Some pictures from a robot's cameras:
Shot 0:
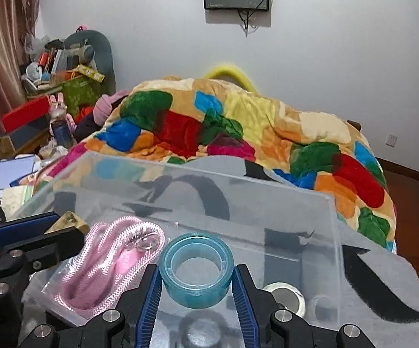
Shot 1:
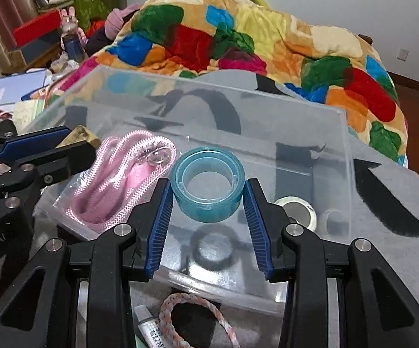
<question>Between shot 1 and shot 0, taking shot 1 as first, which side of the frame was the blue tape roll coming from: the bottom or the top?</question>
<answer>the top</answer>
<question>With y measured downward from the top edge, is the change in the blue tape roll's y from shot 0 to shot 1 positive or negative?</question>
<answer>negative</answer>
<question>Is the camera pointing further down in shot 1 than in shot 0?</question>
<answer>yes</answer>
